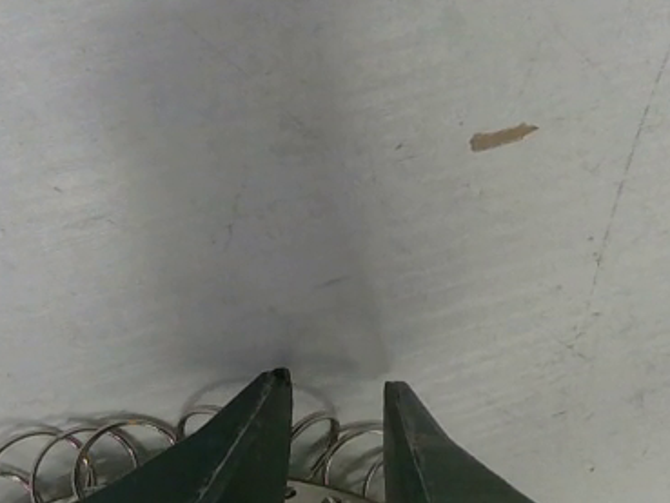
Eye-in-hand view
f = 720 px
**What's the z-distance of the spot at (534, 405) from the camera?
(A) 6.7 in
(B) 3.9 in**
A

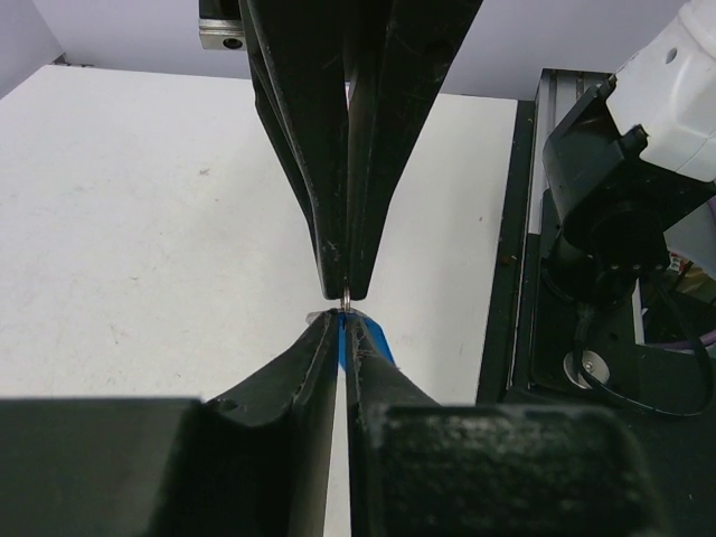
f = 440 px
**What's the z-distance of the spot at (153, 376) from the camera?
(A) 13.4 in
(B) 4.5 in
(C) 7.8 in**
A

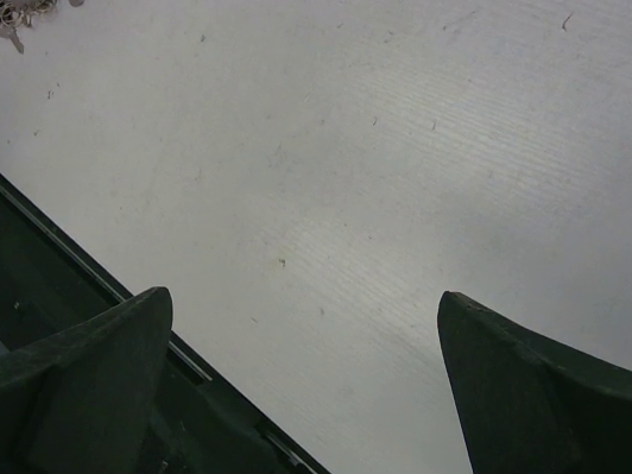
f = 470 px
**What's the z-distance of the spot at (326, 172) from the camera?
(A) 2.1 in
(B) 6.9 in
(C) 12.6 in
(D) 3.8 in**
C

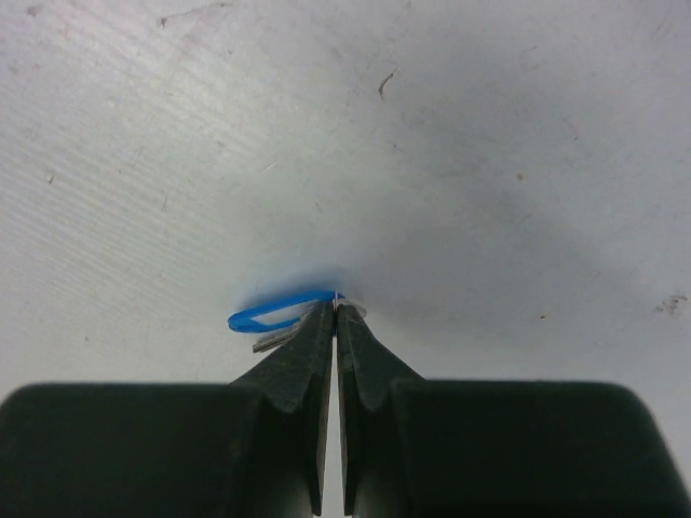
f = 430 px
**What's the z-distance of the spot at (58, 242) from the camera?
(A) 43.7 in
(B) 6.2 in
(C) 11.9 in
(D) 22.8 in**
B

